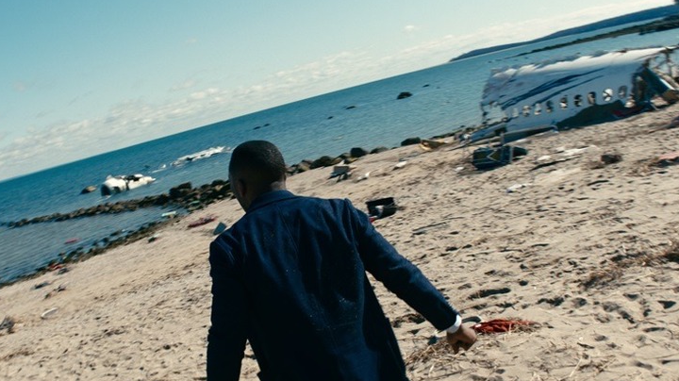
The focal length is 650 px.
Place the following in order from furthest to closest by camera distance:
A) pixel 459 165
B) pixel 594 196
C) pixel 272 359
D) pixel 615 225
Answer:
pixel 459 165, pixel 594 196, pixel 615 225, pixel 272 359

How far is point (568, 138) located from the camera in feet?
64.0

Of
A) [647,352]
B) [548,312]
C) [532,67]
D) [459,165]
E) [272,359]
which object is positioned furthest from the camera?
[532,67]

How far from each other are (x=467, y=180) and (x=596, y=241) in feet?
27.0

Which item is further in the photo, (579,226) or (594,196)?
(594,196)

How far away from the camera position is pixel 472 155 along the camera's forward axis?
18.8m

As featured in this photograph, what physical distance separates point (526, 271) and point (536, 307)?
4.46 feet

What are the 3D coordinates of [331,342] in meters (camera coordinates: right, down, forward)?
(-0.03, 0.65, 2.78)

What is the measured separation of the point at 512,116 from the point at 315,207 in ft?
74.2

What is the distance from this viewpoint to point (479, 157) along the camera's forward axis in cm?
1773

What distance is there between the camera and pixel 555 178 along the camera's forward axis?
13.6 metres

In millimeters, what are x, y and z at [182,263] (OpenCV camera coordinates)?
(-4045, 1883, 16727)

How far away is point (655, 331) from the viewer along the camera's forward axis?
5387mm

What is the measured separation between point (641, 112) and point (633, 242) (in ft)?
48.8

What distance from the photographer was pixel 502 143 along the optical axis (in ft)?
64.5

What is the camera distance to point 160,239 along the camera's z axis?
938 inches

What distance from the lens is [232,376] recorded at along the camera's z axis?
111 inches

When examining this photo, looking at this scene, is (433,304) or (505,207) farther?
(505,207)

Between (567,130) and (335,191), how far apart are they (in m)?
7.91

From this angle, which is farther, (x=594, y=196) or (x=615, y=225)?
(x=594, y=196)

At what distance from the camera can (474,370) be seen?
220 inches

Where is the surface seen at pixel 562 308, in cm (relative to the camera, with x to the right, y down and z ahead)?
(222, 118, 653)

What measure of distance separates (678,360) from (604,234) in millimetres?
4047
